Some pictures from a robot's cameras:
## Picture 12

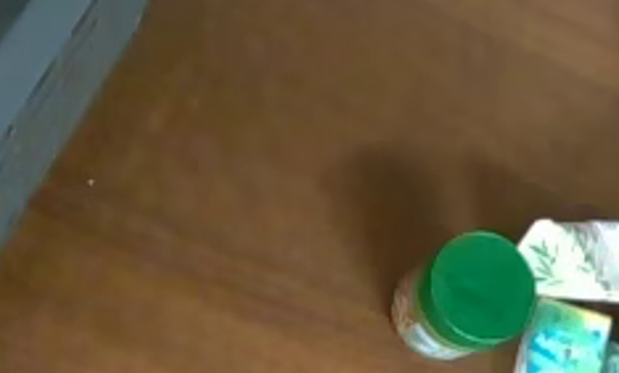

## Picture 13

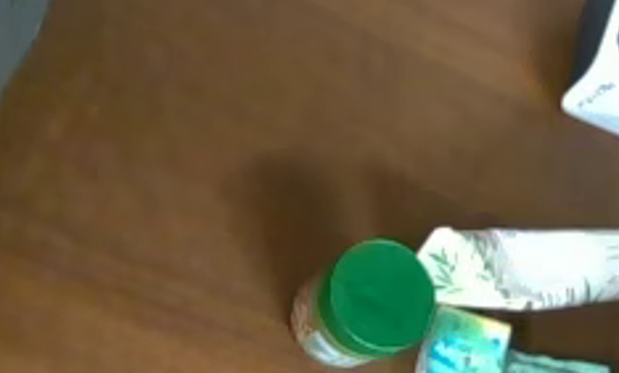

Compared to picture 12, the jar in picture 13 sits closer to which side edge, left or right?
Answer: left
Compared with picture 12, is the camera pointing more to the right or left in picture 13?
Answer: right
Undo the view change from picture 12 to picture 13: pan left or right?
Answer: left
